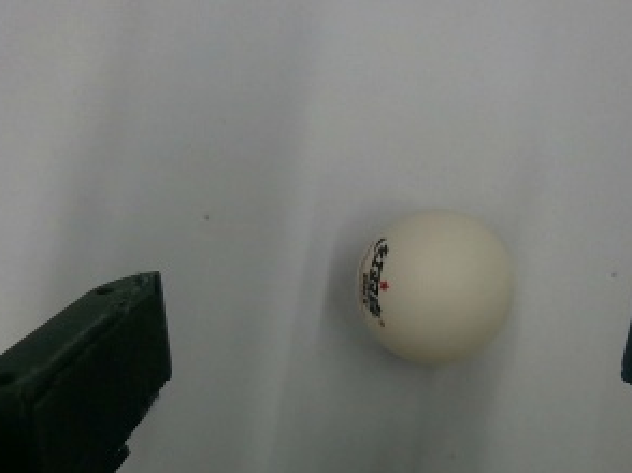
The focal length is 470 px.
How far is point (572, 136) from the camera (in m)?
0.144
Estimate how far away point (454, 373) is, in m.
0.142
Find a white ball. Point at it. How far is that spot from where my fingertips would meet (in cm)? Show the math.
Where the fingertips would meet: at (397, 285), depth ≈ 11.2 cm
White ball: at (435, 274), depth ≈ 10.7 cm
Forward = object depth - fingertip depth = 10.7 - 11.2 = -0.5 cm
Right of the fingertips ≈ 0.8 cm
Down from the fingertips ≈ -0.3 cm
Straight-line distance = √(forward² + right² + down²) = √((-0.5)² + 0.8² + (-0.3)²) = 1.0 cm
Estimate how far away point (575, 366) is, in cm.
14.0
